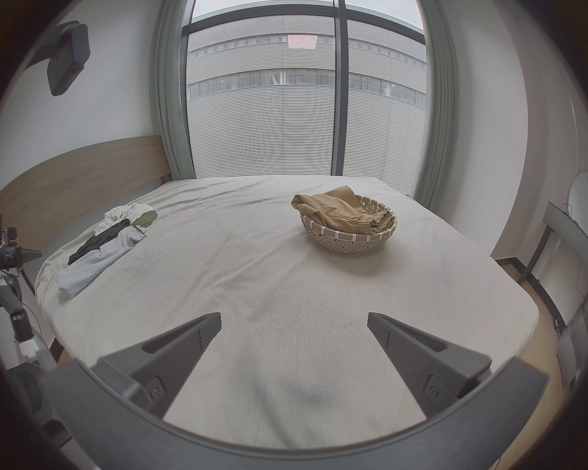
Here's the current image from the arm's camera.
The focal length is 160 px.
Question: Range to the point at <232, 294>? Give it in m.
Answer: ~0.283 m

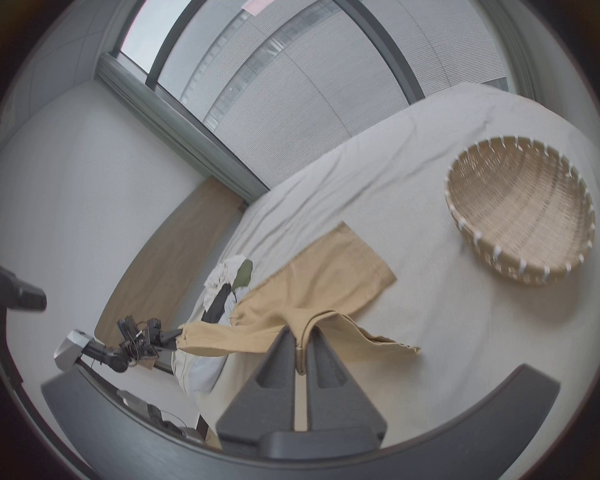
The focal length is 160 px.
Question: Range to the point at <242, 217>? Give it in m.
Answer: ~1.394 m

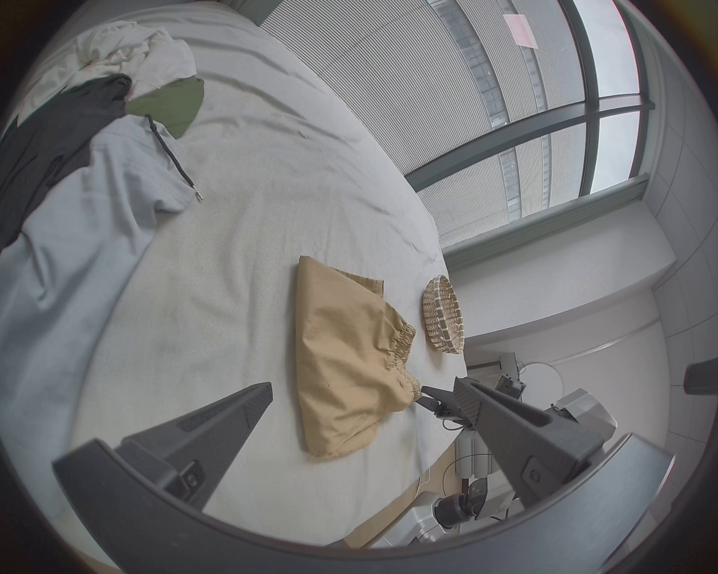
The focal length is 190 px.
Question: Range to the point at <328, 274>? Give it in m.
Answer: ~0.275 m

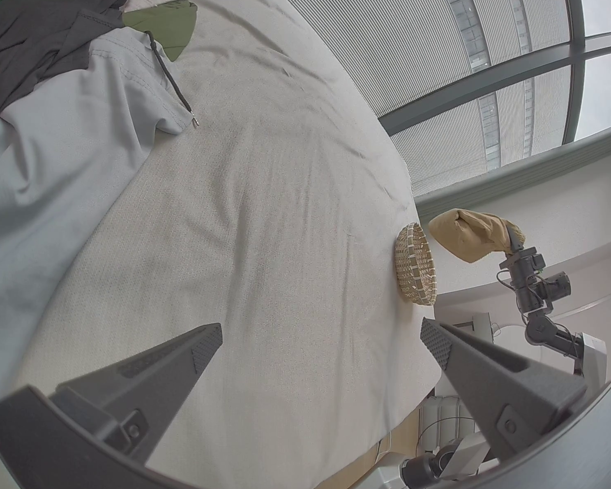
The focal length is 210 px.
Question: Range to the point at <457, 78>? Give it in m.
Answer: ~0.908 m

